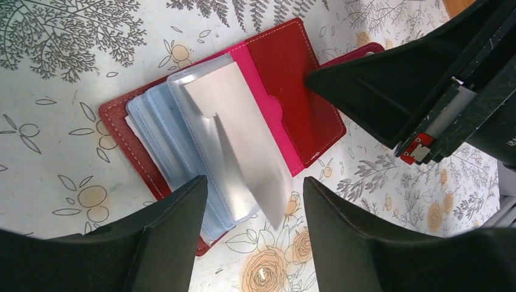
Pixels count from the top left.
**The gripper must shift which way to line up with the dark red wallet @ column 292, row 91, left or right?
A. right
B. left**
A

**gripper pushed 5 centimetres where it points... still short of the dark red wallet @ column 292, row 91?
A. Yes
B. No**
A

